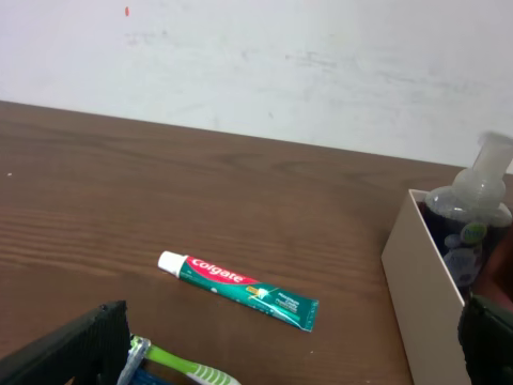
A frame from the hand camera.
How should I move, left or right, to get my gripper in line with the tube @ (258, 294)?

left

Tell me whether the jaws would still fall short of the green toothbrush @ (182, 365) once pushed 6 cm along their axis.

yes

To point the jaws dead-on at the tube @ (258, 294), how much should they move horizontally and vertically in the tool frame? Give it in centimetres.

left: 2.5, then down: 13.7

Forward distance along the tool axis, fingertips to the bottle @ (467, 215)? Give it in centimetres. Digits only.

18.1

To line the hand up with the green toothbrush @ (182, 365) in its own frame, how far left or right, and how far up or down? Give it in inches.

left: 2.9, then down: 5.5

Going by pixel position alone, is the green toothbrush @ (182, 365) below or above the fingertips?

below

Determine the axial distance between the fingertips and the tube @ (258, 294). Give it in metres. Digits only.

0.158

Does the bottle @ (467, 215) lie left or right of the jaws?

right

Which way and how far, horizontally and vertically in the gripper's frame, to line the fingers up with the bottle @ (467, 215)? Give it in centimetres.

right: 15.0, then down: 7.2

